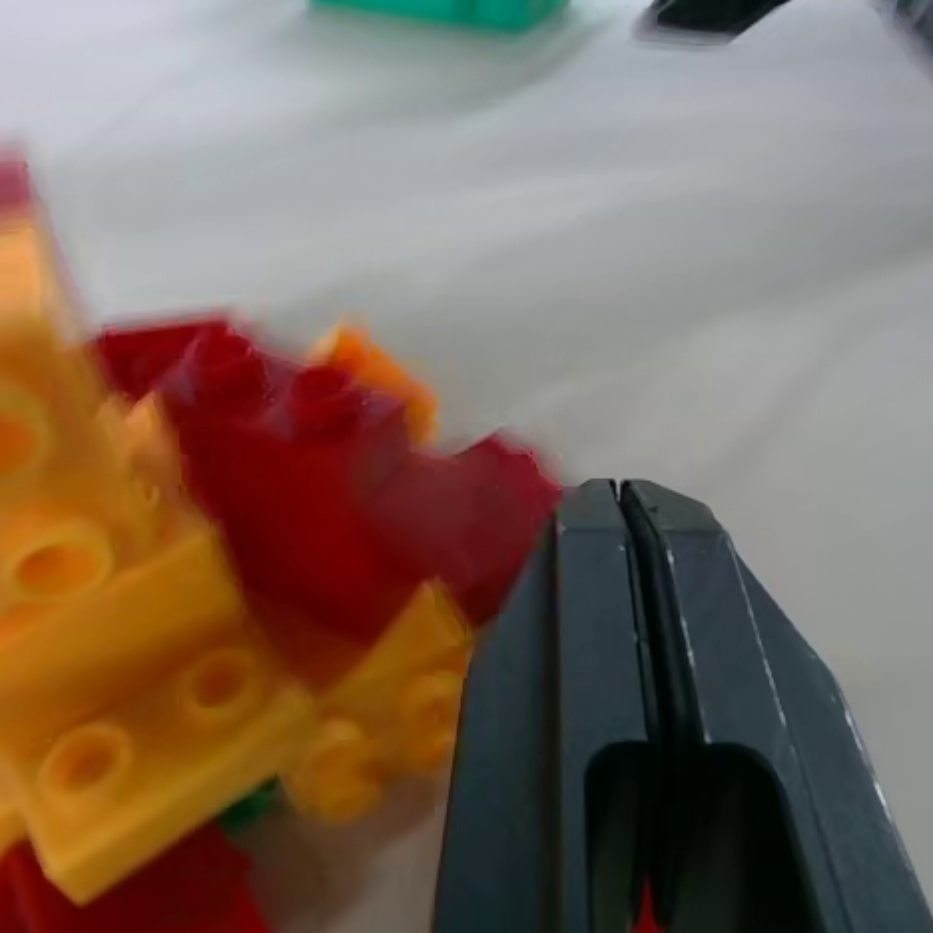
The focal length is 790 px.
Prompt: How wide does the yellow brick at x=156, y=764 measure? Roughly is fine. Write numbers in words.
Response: Two centimetres.

